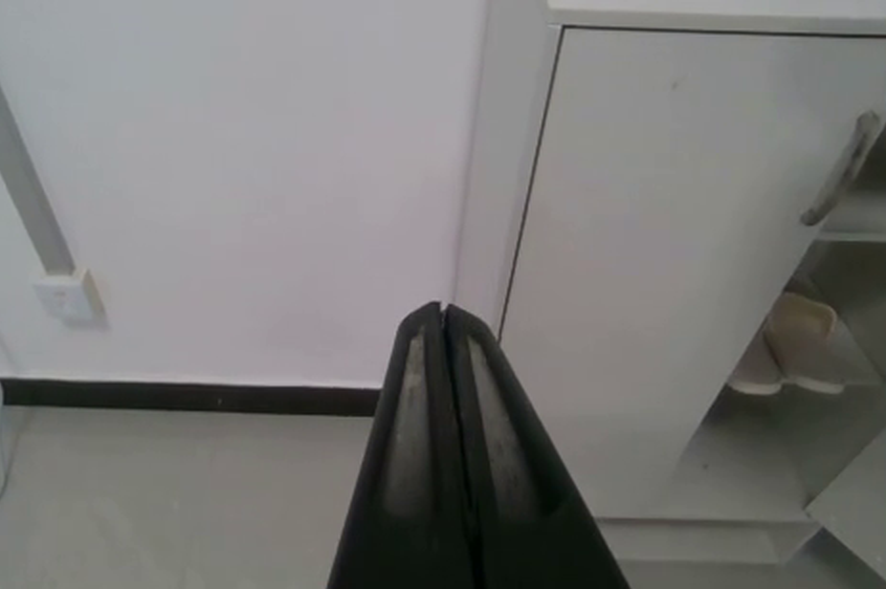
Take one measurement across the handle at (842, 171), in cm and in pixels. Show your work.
Physical span ≈ 8.8 cm
Opposite edges: (813, 224), (875, 114)
Span in pixels = sqrt((875 - 813)^2 + (224 - 114)^2) = 126 px
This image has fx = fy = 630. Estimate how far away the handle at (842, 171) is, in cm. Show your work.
Depth = focal length * physical span / span in pixels = 630 * 8.8 / 126 = 44.0 cm
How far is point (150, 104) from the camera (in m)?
0.740
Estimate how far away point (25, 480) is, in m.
1.043
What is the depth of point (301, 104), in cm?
73.5
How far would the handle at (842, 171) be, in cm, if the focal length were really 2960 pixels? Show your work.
Depth = focal length * physical span / span in pixels = 2960 * 8.8 / 126 = 206.7 cm
